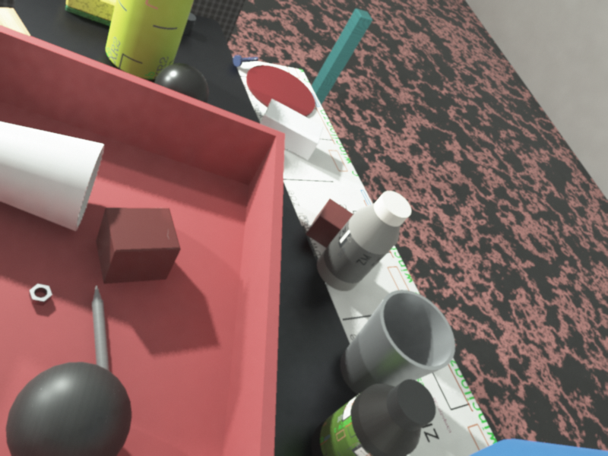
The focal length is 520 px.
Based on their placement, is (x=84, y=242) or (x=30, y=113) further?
(x=30, y=113)

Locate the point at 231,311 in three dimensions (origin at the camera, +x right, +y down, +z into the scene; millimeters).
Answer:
(-61, 71, 439)

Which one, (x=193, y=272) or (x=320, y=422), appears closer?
(x=320, y=422)

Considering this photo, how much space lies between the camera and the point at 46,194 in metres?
0.37

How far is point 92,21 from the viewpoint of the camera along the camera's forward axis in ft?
1.98

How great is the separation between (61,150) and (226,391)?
0.708ft

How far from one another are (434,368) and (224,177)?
280 millimetres

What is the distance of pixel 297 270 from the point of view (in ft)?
1.66

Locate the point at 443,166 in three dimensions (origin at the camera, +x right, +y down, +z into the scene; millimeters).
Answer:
(585, -260, 2180)

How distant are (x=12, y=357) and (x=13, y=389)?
0.072 ft

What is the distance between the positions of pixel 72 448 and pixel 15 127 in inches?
9.25

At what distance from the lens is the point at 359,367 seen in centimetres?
42.8

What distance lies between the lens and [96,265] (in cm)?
41.0

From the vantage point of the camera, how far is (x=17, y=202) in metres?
0.38

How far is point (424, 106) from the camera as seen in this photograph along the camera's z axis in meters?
2.45

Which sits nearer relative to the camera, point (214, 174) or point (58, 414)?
point (58, 414)

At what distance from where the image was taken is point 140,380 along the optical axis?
370 millimetres
